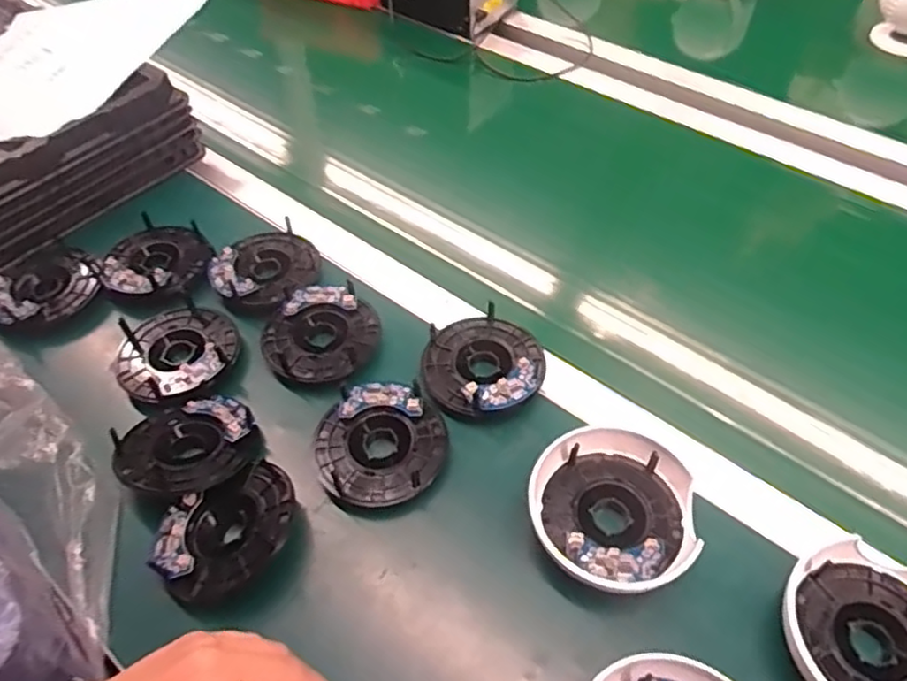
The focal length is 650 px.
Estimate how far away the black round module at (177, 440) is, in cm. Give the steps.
Endpoints: (115, 475), (257, 426)
Physical span ≈ 11.4 cm
Apparent span = √((257 - 115)² + (475 - 426)²) = 150 px
Distance = focal length × physical span / apparent span = 650 × 11.4 / 150 = 49.4 cm
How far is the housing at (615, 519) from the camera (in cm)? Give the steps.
Endpoints: (527, 508), (693, 508)
Physical span ≈ 11.7 cm
Apparent span = 693 - 527 = 166 px
Distance = focal length × physical span / apparent span = 650 × 11.7 / 166 = 45.8 cm
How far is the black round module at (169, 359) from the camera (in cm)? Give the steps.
Endpoints: (116, 352), (241, 352)
Physical span ≈ 10.7 cm
Apparent span = 241 - 116 = 125 px
Distance = focal length × physical span / apparent span = 650 × 10.7 / 125 = 55.6 cm
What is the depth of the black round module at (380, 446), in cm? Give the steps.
Endpoints: (313, 445), (448, 445)
Physical span ≈ 10.5 cm
Apparent span = 448 - 313 = 135 px
Distance = focal length × physical span / apparent span = 650 × 10.5 / 135 = 50.6 cm
